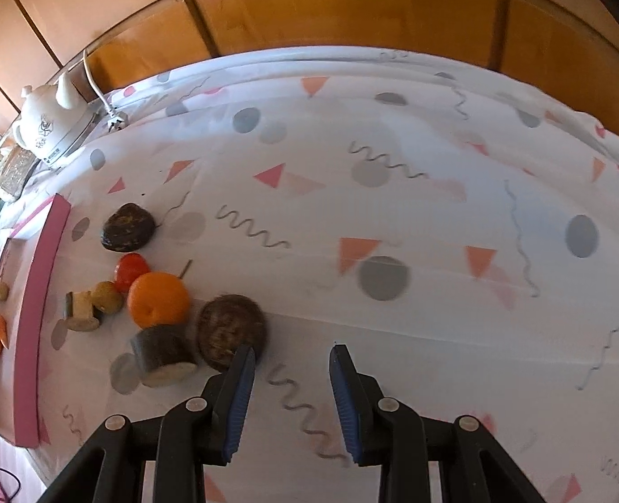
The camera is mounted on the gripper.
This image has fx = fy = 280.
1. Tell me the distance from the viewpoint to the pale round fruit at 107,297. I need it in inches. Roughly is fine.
6 inches.
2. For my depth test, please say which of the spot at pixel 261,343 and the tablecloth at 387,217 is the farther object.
The tablecloth at 387,217.
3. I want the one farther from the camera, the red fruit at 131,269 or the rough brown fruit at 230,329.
The red fruit.
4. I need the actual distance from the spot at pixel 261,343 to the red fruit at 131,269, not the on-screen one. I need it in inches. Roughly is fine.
4 inches.
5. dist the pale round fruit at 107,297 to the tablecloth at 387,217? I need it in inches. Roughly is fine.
8 inches.
